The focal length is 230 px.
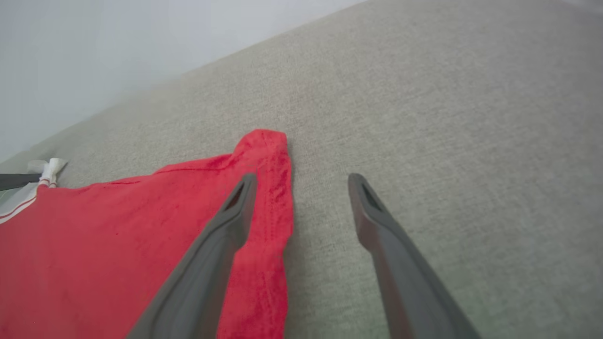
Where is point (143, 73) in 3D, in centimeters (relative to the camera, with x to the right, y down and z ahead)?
(-35.6, -21.0, 51.2)

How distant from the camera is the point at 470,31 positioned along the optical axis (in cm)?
20.3

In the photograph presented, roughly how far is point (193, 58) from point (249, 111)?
1.265 ft

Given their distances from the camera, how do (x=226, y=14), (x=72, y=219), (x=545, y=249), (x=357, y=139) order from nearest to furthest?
(x=545, y=249) → (x=357, y=139) → (x=72, y=219) → (x=226, y=14)

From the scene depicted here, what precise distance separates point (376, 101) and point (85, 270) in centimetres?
25.9

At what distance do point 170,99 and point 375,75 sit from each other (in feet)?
0.858

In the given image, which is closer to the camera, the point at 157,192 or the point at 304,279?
the point at 304,279

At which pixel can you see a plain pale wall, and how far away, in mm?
(118,47), 467 mm

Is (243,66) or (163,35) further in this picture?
(163,35)

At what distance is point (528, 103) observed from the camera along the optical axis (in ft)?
0.478

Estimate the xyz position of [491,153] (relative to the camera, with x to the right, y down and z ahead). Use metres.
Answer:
(0.112, -0.008, 0.135)

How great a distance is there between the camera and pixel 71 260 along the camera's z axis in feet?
0.585

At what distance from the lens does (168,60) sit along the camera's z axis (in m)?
0.500

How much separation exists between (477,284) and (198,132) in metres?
0.240

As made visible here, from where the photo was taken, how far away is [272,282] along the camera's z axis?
0.408 ft

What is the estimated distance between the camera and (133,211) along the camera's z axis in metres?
0.182

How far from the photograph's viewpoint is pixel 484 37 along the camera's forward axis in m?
0.192

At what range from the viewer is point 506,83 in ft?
0.521
